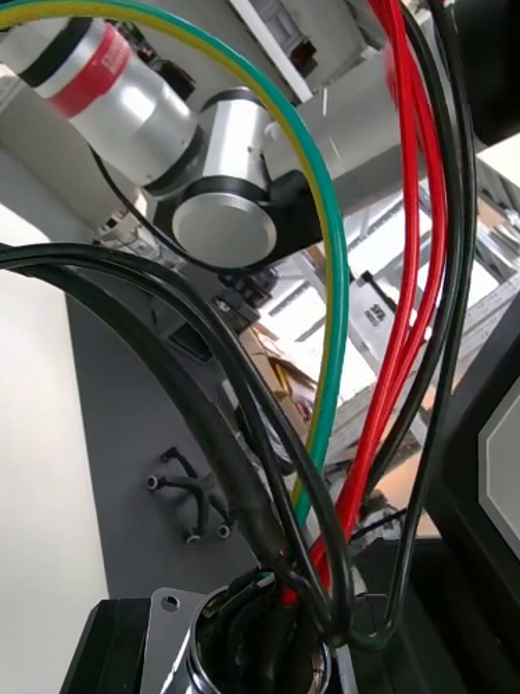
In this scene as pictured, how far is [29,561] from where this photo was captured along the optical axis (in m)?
0.445

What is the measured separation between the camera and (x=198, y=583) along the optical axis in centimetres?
183.4

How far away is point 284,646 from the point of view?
0.289 ft

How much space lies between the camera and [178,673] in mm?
85

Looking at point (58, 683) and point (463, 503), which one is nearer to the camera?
point (463, 503)

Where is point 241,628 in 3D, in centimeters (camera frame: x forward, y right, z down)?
(9.0, -0.3, 4.8)

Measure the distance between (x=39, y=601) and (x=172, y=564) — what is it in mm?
1468

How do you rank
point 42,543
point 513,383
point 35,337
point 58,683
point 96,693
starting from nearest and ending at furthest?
point 96,693, point 513,383, point 58,683, point 42,543, point 35,337

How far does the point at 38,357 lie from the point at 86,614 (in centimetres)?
31.7

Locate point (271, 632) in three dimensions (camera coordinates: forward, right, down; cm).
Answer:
(8.8, 0.2, 4.8)

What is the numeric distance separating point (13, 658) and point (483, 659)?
323 mm

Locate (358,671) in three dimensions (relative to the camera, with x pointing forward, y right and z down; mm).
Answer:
(88, 16, 54)

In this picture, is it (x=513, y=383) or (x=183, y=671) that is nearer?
(x=183, y=671)

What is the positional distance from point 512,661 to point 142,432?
2.037 metres

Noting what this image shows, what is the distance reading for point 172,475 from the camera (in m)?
2.134

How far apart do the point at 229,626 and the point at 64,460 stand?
20.59 inches

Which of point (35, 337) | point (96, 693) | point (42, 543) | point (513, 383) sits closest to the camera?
point (96, 693)

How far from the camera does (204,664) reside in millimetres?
86

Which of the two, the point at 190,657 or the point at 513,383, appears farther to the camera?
the point at 513,383

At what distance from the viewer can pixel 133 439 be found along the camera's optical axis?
2.088 metres

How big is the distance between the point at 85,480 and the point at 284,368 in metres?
2.888

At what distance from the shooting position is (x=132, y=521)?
5.827 feet

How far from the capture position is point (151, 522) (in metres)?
1.848
